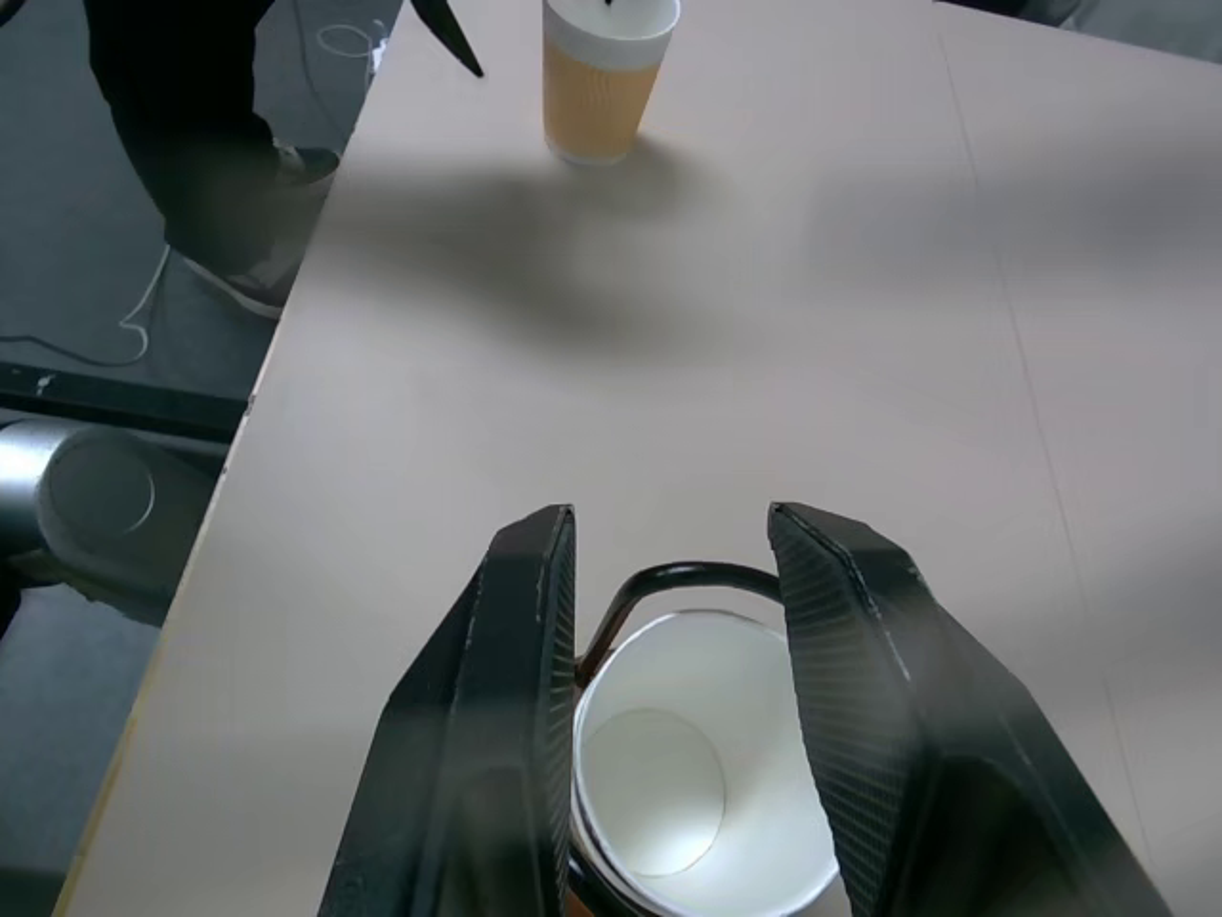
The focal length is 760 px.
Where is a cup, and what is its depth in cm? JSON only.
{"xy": [604, 48], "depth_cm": 36.7}
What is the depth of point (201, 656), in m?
0.27
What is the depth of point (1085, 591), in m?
0.34
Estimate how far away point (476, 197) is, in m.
0.40
